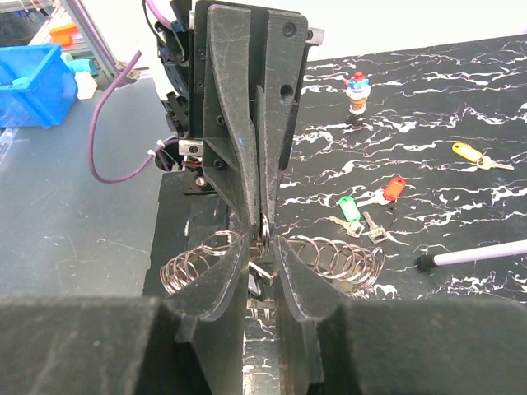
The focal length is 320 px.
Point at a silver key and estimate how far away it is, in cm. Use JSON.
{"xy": [377, 234], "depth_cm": 46.8}
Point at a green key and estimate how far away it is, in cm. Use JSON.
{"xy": [352, 214], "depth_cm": 49.1}
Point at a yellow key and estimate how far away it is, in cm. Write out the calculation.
Position in the image: (464, 150)
Edges: (454, 144), (479, 158)
Apparent size = √((479 - 454)² + (158 - 144)²) = 29 px
Real size ≈ 4.4 cm
Distance = focal length · real size / apparent size = 320 · 4.4 / 29 = 48.6 cm
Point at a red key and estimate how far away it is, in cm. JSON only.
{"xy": [396, 185], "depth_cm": 51.0}
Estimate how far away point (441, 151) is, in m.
0.540
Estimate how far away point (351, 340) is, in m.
0.032
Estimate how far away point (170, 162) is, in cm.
60.8
